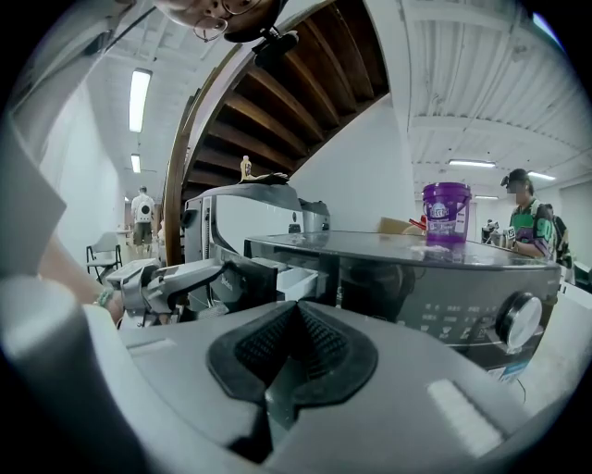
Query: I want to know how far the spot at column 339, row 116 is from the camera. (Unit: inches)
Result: 54.6 inches.
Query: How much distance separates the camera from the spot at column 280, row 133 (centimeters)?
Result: 124.8 centimeters.
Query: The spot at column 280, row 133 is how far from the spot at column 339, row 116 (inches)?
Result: 31.7 inches.
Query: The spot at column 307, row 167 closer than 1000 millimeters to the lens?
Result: No.
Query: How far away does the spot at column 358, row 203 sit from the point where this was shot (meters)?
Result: 1.455 meters.
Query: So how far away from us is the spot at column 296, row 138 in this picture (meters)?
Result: 1.458 meters.
